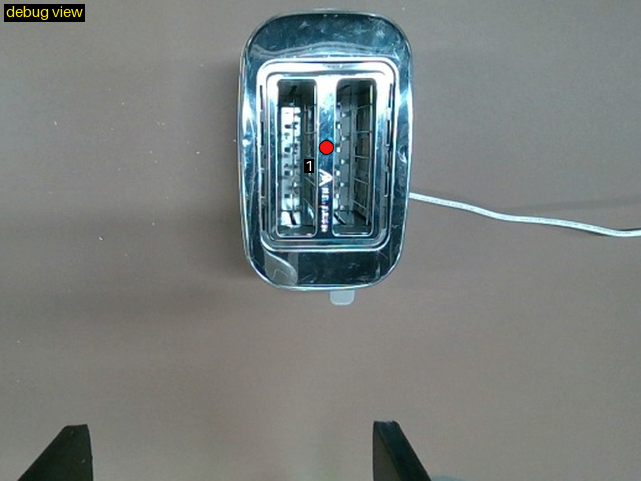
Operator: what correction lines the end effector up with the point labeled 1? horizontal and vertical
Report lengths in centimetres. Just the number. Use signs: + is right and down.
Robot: (+6.8, -12.6)
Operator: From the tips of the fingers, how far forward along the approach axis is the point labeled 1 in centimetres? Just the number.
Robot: 27.3
